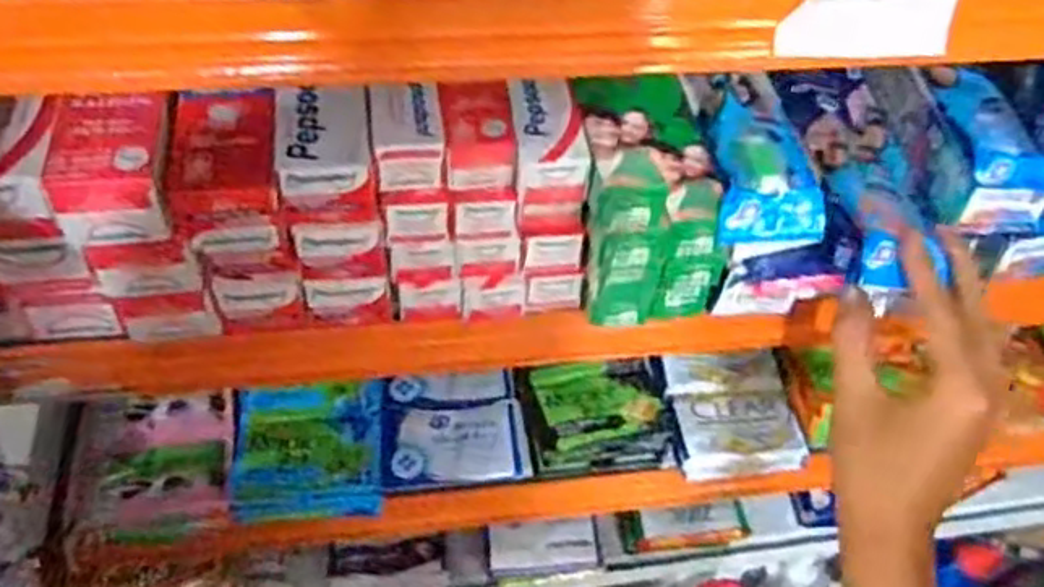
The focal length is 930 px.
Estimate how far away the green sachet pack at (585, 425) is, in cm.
66.7
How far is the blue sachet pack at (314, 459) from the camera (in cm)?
64.1
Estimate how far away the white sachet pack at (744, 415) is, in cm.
68.3
